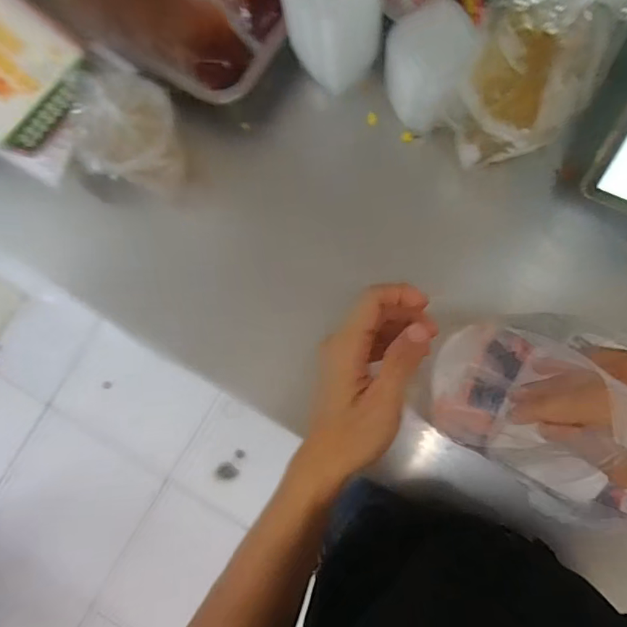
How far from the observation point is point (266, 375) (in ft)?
2.04

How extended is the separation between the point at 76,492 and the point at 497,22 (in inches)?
74.49

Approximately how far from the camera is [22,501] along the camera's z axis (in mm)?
1593

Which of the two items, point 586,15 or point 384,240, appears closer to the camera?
point 586,15

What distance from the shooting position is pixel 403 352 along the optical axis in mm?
277

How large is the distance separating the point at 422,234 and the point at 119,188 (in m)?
0.35

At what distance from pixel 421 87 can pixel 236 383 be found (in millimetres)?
388

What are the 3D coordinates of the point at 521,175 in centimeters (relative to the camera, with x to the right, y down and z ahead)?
(23.9, -15.7, 54.6)

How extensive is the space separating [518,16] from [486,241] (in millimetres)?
282

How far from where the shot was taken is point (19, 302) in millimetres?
1594

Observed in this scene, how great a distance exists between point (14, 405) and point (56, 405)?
0.12 m

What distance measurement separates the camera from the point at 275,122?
573 millimetres

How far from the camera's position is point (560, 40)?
1.119 ft

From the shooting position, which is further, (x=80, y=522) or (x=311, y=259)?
(x=80, y=522)

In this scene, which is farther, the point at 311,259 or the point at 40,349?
the point at 40,349

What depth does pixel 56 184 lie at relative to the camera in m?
0.51

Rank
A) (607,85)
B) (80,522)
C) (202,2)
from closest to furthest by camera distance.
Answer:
(607,85) < (202,2) < (80,522)

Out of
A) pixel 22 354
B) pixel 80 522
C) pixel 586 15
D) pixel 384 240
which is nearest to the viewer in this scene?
pixel 586 15

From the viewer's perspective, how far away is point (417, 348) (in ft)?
0.91

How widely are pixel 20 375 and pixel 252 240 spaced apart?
132.8 cm

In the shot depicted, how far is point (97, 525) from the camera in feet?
5.90

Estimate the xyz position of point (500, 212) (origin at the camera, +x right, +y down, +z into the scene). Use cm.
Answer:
(22.6, -12.1, 57.2)

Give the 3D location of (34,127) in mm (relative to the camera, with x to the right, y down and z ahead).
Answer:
(-246, -164, 460)
